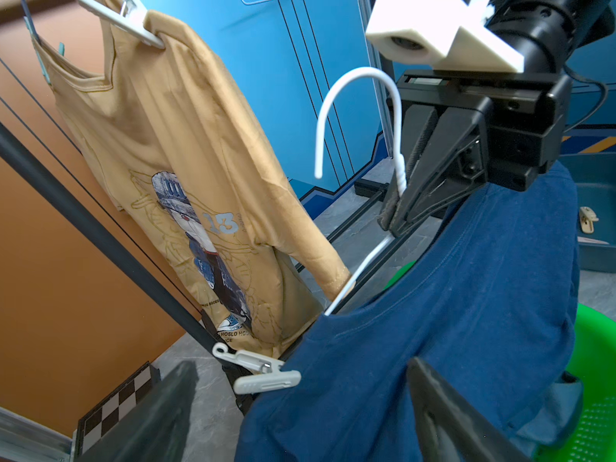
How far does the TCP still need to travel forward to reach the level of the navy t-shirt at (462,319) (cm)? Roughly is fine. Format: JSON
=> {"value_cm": 10}
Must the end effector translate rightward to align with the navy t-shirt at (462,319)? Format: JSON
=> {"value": true}
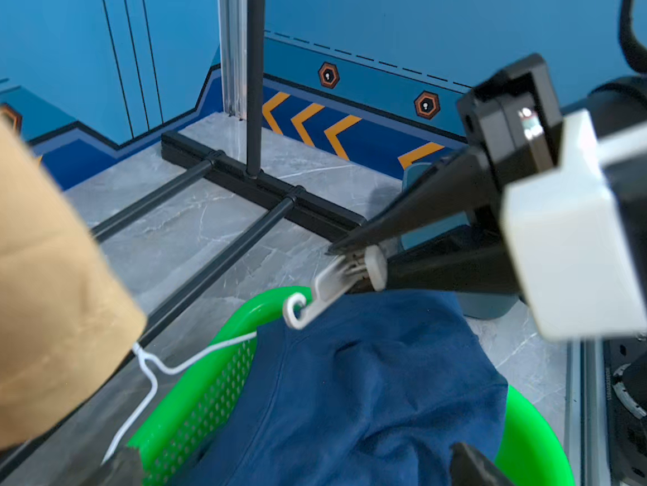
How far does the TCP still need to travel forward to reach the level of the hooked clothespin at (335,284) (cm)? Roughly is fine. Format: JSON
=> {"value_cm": 9}
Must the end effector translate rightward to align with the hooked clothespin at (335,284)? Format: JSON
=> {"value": true}
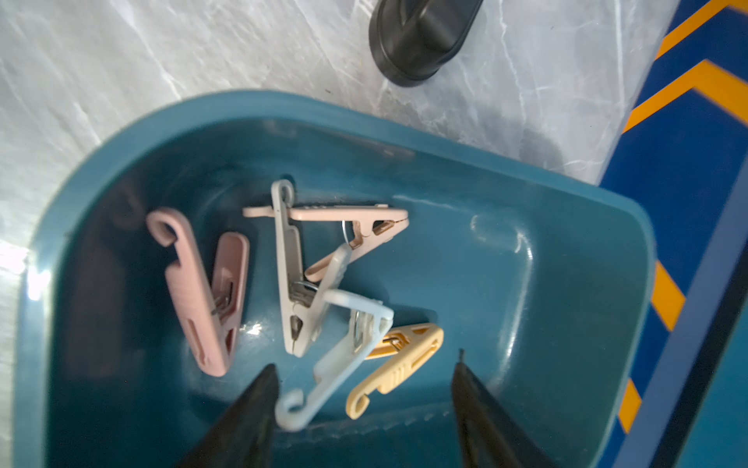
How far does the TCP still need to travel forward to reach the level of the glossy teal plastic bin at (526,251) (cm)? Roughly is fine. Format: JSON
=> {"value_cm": 10}
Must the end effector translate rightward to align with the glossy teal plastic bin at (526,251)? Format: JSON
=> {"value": true}
